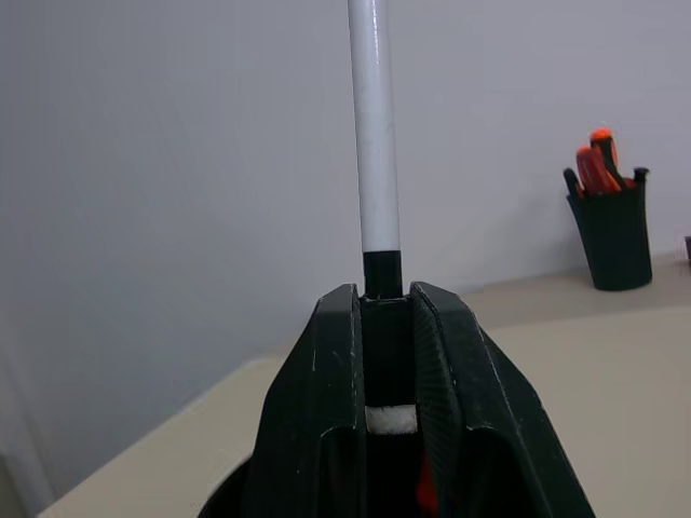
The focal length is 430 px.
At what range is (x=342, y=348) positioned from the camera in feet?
0.228

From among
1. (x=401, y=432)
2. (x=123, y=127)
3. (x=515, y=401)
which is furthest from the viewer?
(x=123, y=127)

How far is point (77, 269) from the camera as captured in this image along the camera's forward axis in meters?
0.905

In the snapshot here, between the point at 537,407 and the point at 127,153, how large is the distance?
0.894 m

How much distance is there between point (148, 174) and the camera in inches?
31.41

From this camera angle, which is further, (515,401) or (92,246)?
(92,246)

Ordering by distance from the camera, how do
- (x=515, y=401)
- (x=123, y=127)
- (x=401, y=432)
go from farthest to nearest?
(x=123, y=127) → (x=401, y=432) → (x=515, y=401)

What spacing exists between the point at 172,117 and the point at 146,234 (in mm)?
232

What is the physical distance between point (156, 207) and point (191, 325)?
240 millimetres

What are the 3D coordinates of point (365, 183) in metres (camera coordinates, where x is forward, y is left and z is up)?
(0.098, -0.005, 0.018)

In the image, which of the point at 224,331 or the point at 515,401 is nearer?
the point at 515,401

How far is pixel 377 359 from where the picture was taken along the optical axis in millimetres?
90

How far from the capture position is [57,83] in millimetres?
811

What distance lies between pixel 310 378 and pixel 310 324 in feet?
0.042

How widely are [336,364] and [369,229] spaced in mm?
39

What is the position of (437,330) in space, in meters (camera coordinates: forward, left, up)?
(0.074, -0.016, -0.012)

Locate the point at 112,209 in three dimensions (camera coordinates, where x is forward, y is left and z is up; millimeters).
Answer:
(834, 464, 105)

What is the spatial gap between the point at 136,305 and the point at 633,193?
873 millimetres

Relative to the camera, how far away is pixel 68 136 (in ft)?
2.718

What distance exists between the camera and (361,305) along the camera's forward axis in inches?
3.60

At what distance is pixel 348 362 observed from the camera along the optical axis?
0.067 m

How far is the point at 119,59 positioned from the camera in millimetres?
778

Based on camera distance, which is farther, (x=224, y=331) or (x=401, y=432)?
(x=224, y=331)
